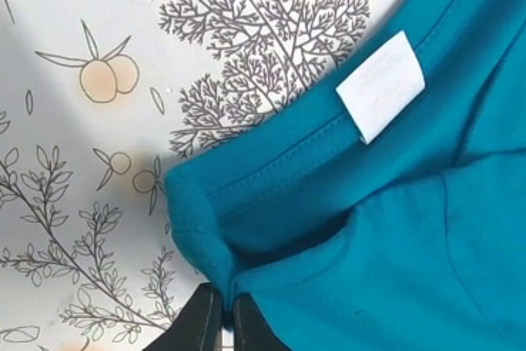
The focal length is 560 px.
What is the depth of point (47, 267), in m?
0.158
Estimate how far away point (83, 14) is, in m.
0.132
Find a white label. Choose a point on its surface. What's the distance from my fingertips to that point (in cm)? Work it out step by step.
Where the fingertips would meet: at (223, 301), depth ≈ 14.9 cm
White label: at (382, 86), depth ≈ 16.4 cm
Forward = object depth − fingertip depth = 16.4 − 14.9 = 1.5 cm
Right of the fingertips ≈ 4.7 cm
Down from the fingertips ≈ -6.1 cm
Total distance = √(forward² + right² + down²) = √(1.5² + 4.7² + (-6.1)²) = 7.8 cm
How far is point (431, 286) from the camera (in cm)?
20.9
